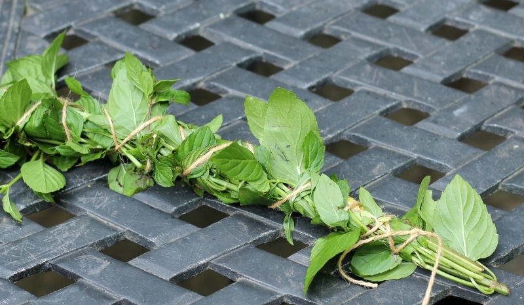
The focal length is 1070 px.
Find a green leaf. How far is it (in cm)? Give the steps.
Location: (287, 134)
Edge pixels: (285, 181), (287, 90)
Size in the image = sqrt((287 - 285)^2 + (181 - 90)^2) = 91 px
True size: about 6.0 cm
Distance = focal length * true size / size in the image = 1070 * 6.0 / 91 = 70.5 cm
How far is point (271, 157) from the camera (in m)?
0.72
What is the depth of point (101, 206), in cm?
74.7
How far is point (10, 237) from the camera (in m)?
0.72
